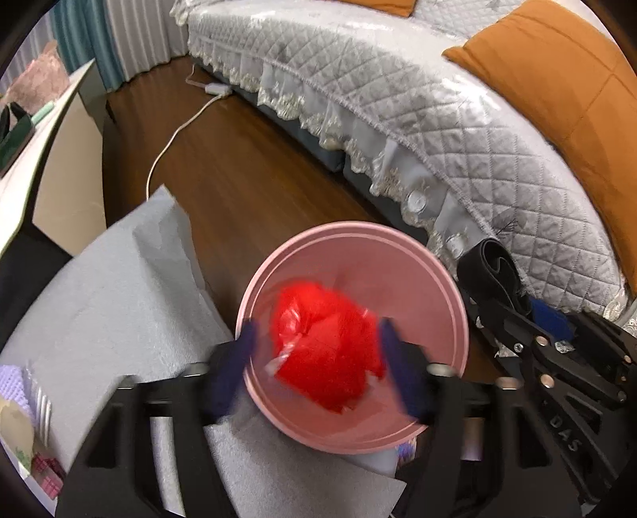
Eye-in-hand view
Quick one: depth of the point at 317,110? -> 0.459 metres.
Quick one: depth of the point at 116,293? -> 0.180 metres.
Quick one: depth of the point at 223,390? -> 0.072 metres.
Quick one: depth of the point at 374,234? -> 0.280 metres.
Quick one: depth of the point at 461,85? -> 0.226 metres.
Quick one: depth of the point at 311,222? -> 0.596 metres.
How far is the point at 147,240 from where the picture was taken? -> Close to 0.222 metres.
